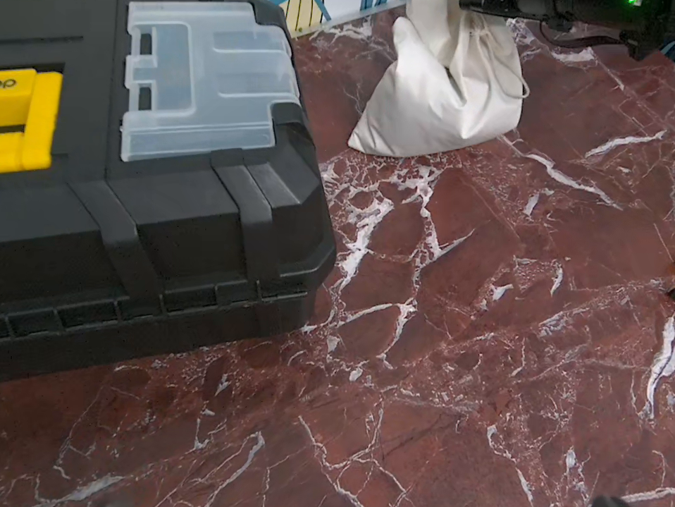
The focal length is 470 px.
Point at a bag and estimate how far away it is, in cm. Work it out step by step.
Location: (446, 100)
Endpoints: (393, 30), (521, 74)
Apparent span = sqrt((521 - 393)**2 + (74 - 30)**2) = 135 px
Real span ~ 13.0 cm
Distance from the camera = focal length * real span / apparent span = 470 * 13.0 / 135 = 45.3 cm
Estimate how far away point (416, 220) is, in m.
0.478
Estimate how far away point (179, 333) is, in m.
0.345
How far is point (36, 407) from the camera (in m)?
0.351
